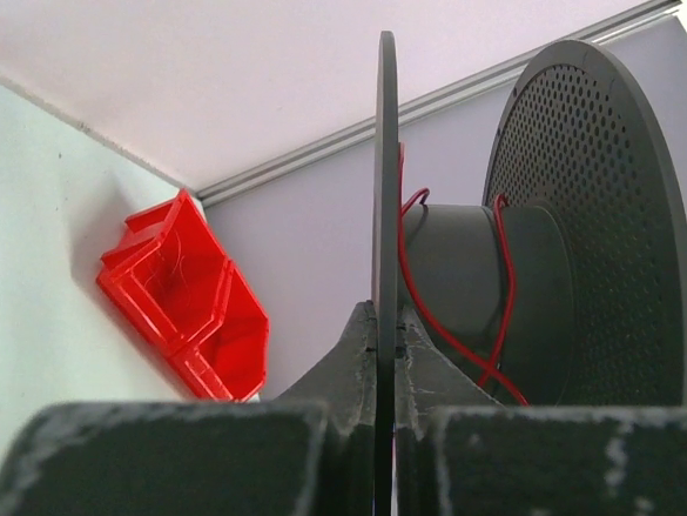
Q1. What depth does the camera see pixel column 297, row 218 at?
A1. 957mm, roughly.

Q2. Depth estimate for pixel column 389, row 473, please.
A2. Roughly 103mm from the viewpoint.

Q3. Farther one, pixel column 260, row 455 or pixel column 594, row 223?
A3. Pixel column 594, row 223 is further away.

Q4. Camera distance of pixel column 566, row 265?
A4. About 155mm.

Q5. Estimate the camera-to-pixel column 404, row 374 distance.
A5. 92mm from the camera.

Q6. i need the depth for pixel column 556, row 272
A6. Maybe 156mm.

